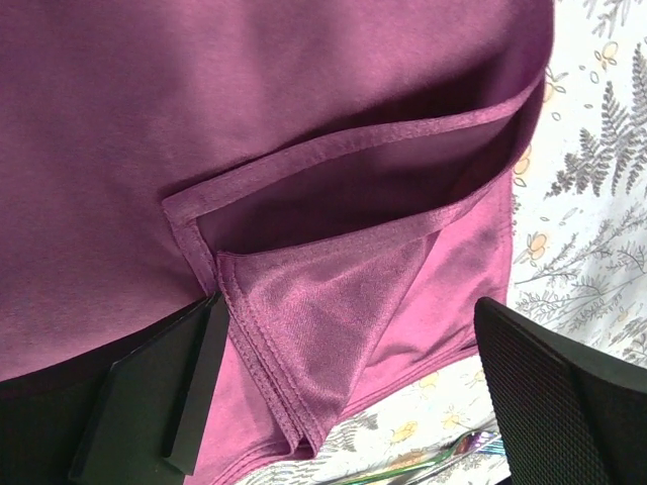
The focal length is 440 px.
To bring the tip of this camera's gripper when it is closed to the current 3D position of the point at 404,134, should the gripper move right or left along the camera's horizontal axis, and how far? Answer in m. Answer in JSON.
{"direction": "right", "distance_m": 0.018}

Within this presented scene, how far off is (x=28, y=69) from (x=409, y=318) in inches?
6.16

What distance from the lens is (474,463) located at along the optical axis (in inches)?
12.98

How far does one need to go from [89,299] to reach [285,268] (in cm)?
6.0

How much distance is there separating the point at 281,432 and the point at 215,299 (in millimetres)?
92

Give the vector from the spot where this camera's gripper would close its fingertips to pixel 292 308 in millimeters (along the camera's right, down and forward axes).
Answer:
(-19, 3, 5)

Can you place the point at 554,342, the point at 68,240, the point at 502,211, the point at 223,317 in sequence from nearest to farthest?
the point at 554,342 → the point at 68,240 → the point at 223,317 → the point at 502,211

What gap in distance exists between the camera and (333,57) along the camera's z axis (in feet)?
0.415

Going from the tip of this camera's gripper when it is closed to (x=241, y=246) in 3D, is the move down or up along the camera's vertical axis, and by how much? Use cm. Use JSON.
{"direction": "up", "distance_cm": 1.9}

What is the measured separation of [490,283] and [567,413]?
12.8cm

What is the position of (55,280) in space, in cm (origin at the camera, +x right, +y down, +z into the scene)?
(-7.7, 1.1, 13.0)

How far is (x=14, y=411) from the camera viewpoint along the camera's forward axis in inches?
2.33

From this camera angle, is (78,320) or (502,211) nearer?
(78,320)

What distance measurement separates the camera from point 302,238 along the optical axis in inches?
5.96

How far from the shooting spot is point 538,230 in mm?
209

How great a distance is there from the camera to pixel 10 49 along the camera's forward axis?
0.328 feet

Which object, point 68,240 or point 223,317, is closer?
point 68,240

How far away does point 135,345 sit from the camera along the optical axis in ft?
0.325

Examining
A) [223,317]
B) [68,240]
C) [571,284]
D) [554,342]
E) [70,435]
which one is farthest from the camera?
[571,284]

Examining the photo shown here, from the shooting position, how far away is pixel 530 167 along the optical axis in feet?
0.602

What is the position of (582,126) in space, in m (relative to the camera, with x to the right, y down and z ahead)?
(0.114, -0.051, 0.183)

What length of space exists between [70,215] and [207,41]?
6.0cm

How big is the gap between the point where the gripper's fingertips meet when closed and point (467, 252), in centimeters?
7.0

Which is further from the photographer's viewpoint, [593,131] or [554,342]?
[593,131]

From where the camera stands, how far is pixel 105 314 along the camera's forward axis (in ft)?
0.462

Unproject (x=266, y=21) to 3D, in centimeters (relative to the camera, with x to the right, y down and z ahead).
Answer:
(-1.5, -5.7, 11.4)

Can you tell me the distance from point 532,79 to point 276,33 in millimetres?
87
